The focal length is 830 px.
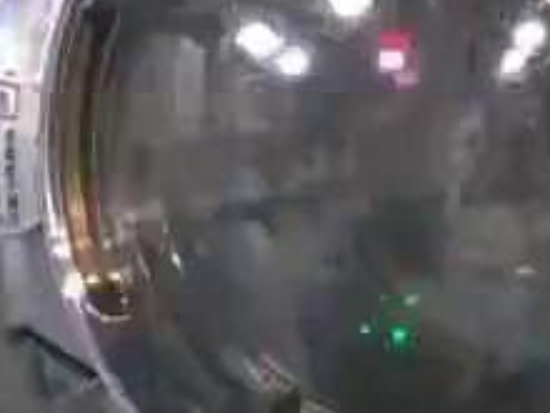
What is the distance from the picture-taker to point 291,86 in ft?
1.751

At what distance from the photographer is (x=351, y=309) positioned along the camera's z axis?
20.83 inches

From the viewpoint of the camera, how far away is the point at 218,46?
1.793 feet

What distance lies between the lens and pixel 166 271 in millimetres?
570

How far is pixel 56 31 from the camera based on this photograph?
1.770 feet

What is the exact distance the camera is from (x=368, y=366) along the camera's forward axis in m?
0.526

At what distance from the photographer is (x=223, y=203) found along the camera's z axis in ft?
1.823

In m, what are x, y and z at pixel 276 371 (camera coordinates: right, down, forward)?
(0.003, 0.107, 0.548)

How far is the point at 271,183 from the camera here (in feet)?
1.786

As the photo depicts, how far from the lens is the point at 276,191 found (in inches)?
21.40
